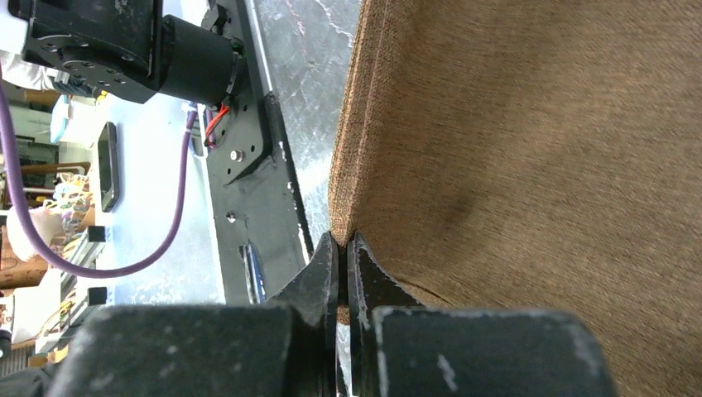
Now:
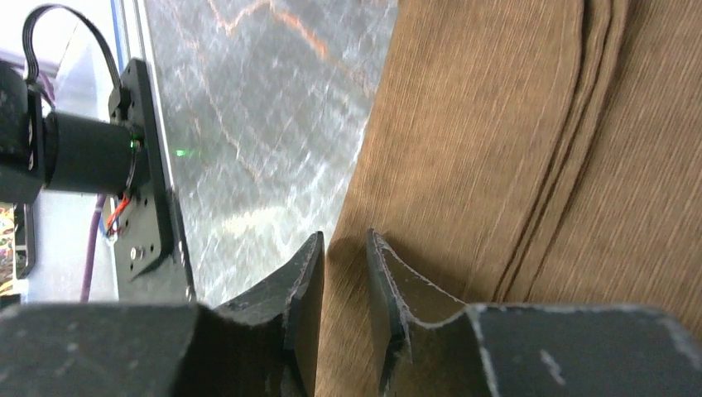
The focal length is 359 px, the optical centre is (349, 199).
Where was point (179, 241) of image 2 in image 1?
[279, 141]
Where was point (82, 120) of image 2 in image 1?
[192, 25]
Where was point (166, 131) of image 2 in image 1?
[264, 42]
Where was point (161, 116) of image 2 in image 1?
[257, 30]
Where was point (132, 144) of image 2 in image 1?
[234, 52]
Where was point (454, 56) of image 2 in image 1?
out of view
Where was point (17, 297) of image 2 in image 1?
[102, 230]
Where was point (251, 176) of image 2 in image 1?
hidden
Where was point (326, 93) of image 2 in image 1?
out of view
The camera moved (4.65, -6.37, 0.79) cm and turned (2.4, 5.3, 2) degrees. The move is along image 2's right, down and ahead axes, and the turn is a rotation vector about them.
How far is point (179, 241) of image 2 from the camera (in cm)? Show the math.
Same point in image 1: (279, 141)
Lens distortion: small
Corrected for the turn = (279, 141) rotated by (-2.4, -5.3, -2) degrees = (243, 158)
Disparity in y = 158 - 241 = -83 px
Pixels from centre = 158 - 199 = -41 px
Depth = (focal length * move down - pixels from centre * move ahead) / disparity = (359 * (-6.37) - (-41) * 0.79) / (-83) = (-2286.83 - (-32.39)) / (-83) = -2254.44 / (-83) = 27.2 cm
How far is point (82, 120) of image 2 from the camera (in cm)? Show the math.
Same point in image 1: (192, 25)
Lens distortion: small
Corrected for the turn = (192, 25) rotated by (-2.4, -5.3, -2) degrees = (148, 42)
Disparity in y = 42 - 120 = -78 px
Pixels from centre = 42 - 199 = -157 px
Depth = (focal length * move down - pixels from centre * move ahead) / disparity = (359 * (-6.37) - (-157) * 0.79) / (-78) = (-2286.83 - (-124.03)) / (-78) = -2162.8 / (-78) = 27.7 cm
